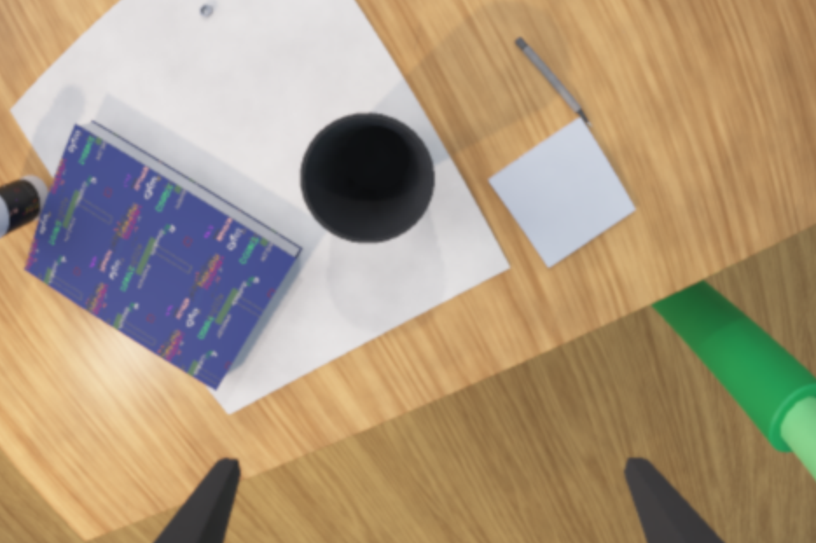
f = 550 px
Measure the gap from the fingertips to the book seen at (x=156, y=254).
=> 38.4 cm
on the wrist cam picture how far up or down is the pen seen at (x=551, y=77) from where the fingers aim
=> Up 6.8 cm
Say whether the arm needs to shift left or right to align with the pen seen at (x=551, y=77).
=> Right
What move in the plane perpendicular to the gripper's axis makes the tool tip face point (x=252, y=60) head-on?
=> Left 11.8 cm; up 8.1 cm
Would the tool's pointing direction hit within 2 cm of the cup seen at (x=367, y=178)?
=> No
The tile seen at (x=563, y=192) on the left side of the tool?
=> No
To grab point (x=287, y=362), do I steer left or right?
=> Left
